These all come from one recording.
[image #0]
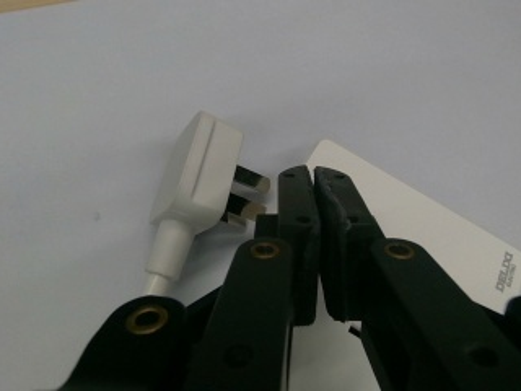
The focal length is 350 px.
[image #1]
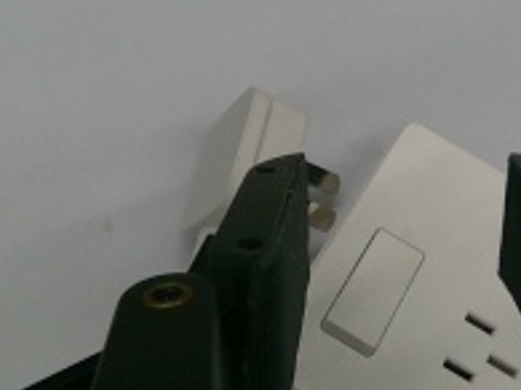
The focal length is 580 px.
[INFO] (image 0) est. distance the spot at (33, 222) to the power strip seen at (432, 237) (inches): 6
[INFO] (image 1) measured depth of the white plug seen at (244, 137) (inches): 6
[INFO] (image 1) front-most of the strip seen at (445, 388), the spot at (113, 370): spot at (113, 370)
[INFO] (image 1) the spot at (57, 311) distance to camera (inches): 6
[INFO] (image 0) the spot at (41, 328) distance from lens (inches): 5
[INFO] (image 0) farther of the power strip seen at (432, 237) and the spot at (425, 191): spot at (425, 191)
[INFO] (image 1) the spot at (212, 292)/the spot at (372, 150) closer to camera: spot at (212, 292)
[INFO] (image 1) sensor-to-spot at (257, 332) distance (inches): 3
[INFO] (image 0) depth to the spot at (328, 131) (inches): 6
